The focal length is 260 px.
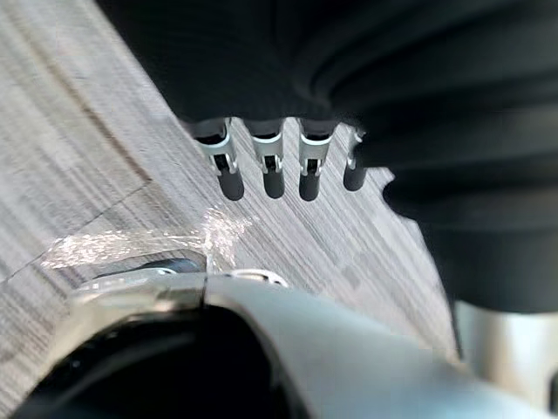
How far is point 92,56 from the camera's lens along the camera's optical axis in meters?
0.418

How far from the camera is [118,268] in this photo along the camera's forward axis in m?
0.428

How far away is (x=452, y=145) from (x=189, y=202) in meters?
0.450

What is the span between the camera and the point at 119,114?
0.425 m

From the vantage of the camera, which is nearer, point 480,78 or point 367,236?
point 480,78

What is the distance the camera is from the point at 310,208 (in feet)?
1.700

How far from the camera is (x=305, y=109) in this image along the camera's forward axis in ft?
0.269

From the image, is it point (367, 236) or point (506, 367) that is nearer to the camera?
point (506, 367)

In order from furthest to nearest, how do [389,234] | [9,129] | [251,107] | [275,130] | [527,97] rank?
[389,234], [9,129], [275,130], [251,107], [527,97]

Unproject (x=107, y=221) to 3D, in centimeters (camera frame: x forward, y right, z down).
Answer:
(42.3, -28.5, 0.6)

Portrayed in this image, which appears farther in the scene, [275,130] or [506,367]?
[275,130]

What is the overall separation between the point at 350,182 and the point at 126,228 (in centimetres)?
39.6

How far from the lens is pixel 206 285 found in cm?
13.0

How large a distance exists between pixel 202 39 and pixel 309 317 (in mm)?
87

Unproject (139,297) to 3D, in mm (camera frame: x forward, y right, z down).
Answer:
(208, -115, 63)

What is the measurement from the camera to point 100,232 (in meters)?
0.420

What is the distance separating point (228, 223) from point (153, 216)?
12.2cm

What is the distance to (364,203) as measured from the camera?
0.552 m

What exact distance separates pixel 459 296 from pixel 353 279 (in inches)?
19.64

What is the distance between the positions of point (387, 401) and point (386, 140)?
0.060 meters

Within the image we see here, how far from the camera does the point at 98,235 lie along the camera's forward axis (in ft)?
1.378

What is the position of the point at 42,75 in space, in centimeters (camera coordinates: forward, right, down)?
(40.1, -37.4, -21.7)

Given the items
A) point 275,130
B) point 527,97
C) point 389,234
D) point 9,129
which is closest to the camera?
point 527,97
